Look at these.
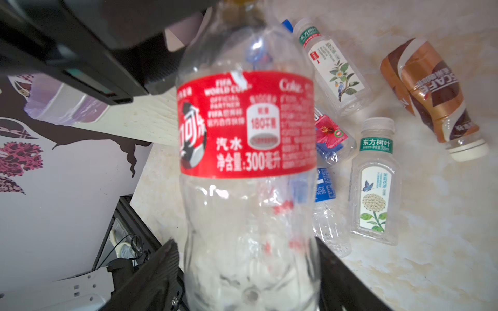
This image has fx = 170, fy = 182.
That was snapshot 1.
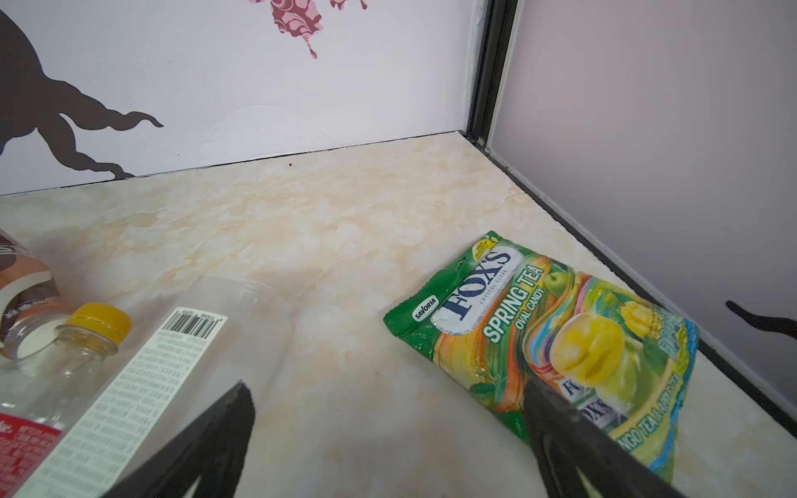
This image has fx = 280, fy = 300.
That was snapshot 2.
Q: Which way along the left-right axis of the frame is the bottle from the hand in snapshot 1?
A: right
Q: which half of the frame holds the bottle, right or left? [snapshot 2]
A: left
